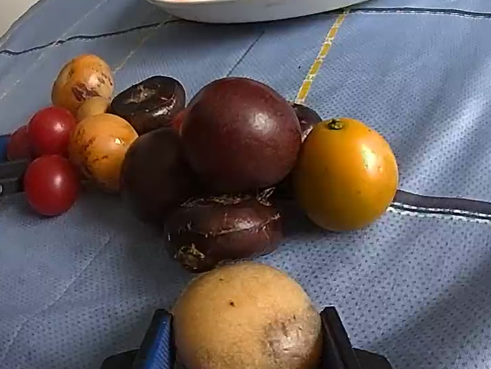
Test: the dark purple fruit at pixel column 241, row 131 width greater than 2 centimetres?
yes

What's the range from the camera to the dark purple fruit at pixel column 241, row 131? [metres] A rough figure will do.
From where the picture was taken, the dark purple fruit at pixel column 241, row 131 is about 0.12 metres away.

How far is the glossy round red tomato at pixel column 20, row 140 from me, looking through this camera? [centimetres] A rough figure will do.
The glossy round red tomato at pixel column 20, row 140 sits 21 centimetres from the camera.

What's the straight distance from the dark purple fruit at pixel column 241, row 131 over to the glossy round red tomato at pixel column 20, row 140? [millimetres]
The straight-line distance between the dark purple fruit at pixel column 241, row 131 and the glossy round red tomato at pixel column 20, row 140 is 156 millimetres.

